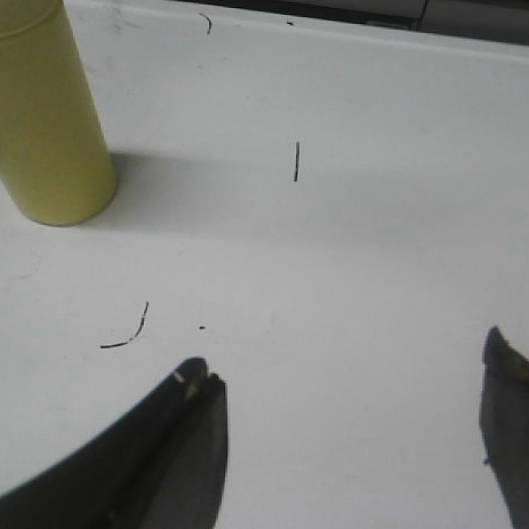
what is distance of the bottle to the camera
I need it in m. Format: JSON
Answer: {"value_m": 0.293}
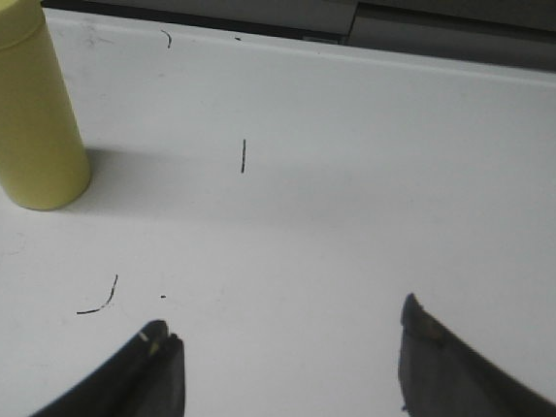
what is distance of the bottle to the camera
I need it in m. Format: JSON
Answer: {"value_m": 0.293}
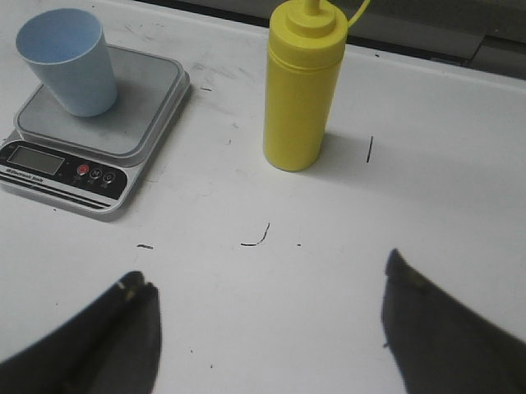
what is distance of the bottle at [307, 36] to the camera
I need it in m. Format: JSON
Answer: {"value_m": 0.302}
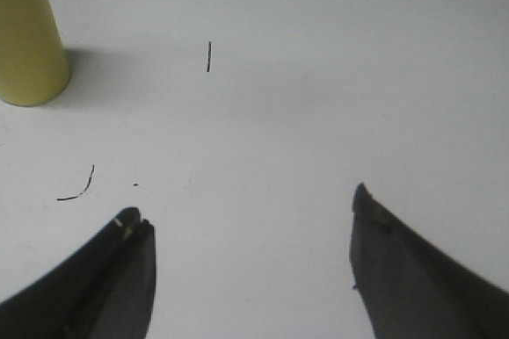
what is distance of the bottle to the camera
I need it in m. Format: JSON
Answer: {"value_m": 0.294}
